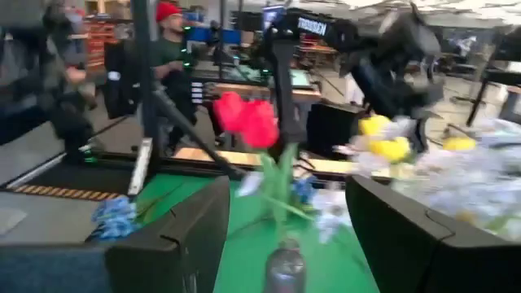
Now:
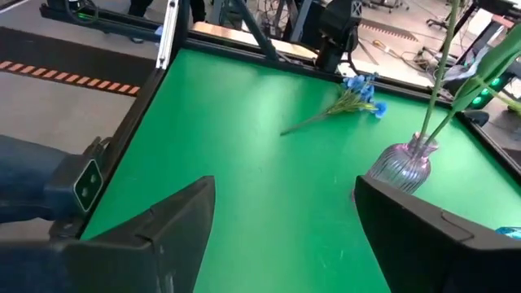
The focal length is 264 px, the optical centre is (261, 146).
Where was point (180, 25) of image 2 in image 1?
[153, 157]
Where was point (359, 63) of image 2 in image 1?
[322, 164]
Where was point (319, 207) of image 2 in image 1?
out of view
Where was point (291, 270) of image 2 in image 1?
out of view
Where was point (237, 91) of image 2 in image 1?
hidden
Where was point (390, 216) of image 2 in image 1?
on the gripper
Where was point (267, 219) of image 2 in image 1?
out of view
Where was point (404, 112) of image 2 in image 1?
hidden
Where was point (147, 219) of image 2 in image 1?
on the gripper
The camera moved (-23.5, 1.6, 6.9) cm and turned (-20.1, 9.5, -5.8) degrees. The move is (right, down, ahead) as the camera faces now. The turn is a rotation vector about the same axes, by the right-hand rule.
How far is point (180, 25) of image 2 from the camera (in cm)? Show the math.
Same point in image 1: (153, 157)
Lens distortion: small
Corrected for the turn = (153, 157) rotated by (20.1, -9.5, 5.8) degrees = (93, 43)
Disparity in x = 93 - 180 = -87 px
Pixels from centre = 93 - 261 = -168 px
Depth = (focal length * move right - pixels from centre * move ahead) / disparity = (264 * (-23.5) - (-168) * 6.9) / (-87) = (-6204 - (-1159.2)) / (-87) = -5044.8 / (-87) = 58.0 cm
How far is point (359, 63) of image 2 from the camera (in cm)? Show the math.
Same point in image 1: (322, 164)
Lens distortion: small
Corrected for the turn = (322, 164) rotated by (20.1, -9.5, 5.8) degrees = (281, 74)
Disparity in x = 281 - 359 = -78 px
Pixels from centre = 281 - 261 = 20 px
Depth = (focal length * move right - pixels from centre * move ahead) / disparity = (264 * (-23.5) - 20 * 6.9) / (-78) = (-6204 - 138) / (-78) = -6342 / (-78) = 81.3 cm
